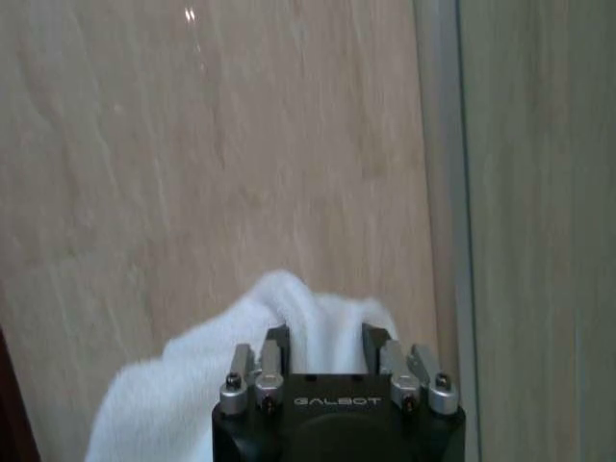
Find the distance between the spot at <480, 67> and the camera. No need to be exact. -> About 41 cm.
How much is the distance from the spot at <526, 54> to the spot at <146, 197>? No need to be exact. -> About 52 cm.
The spot at <526, 54> is how far from the camera? No need to be exact. -> About 43 cm.
Please verify whether the lens is less than 60 cm from the spot at <6, 70>. -> Yes.
Estimate how far from the lens the spot at <423, 138> is. No need to be exact. -> About 42 cm.
Guess how far the spot at <192, 266> is from the lens. No need to be exact. -> About 37 cm.
Depth reading at the spot at <206, 187>? No need to be exact. -> About 36 cm.
